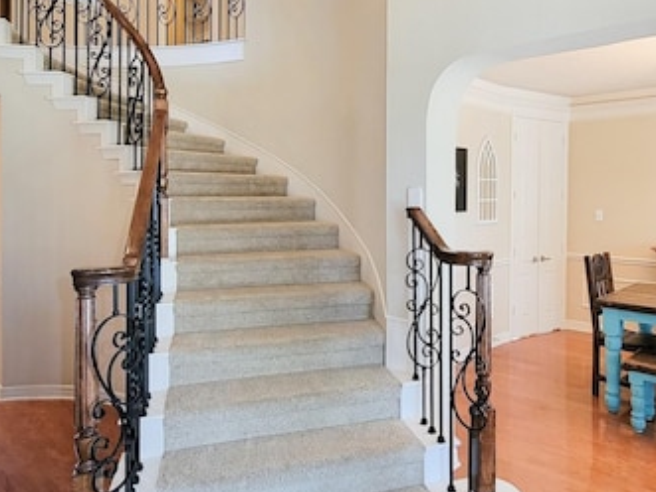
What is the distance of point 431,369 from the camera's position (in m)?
2.97

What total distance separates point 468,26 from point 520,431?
2639 millimetres

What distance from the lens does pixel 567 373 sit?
488 cm

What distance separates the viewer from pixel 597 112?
19.7 ft

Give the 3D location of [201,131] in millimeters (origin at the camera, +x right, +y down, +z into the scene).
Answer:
(-1128, -1062, 5152)

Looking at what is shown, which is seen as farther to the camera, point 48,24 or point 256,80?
point 48,24

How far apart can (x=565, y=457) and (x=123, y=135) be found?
3.86 meters

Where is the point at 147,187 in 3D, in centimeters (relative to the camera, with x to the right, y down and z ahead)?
(-84, -29, 275)

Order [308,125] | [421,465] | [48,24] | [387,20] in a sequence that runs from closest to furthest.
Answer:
[421,465], [387,20], [308,125], [48,24]

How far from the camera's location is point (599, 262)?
441cm

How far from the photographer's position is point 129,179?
4.12 m

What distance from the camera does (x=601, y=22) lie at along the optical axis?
7.93 feet

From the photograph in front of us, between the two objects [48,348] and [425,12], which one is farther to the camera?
[48,348]

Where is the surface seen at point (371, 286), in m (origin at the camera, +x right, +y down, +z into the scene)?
(0.29, 0.24, 3.52)

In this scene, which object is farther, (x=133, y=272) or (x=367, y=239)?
(x=367, y=239)

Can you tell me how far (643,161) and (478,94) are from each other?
2062 millimetres

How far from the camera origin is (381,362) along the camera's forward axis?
10.6 feet

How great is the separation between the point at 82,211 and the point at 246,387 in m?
2.41

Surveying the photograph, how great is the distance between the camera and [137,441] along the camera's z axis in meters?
2.50

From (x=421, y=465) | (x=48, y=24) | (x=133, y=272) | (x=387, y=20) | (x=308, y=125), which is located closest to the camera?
(x=133, y=272)

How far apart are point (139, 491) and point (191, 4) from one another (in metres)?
6.02

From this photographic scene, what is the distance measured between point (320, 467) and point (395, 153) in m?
1.72

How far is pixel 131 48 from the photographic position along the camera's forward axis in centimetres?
479
